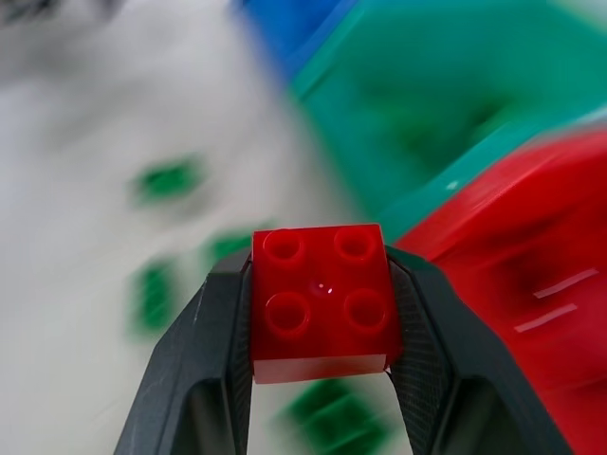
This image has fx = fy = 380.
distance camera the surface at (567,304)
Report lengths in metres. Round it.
About 0.16m.
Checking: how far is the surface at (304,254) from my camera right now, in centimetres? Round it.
About 9cm.
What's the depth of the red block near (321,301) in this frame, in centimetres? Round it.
About 8cm.
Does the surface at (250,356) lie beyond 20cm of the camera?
No.
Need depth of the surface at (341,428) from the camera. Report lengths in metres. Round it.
About 0.15m.
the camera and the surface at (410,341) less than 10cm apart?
Yes.
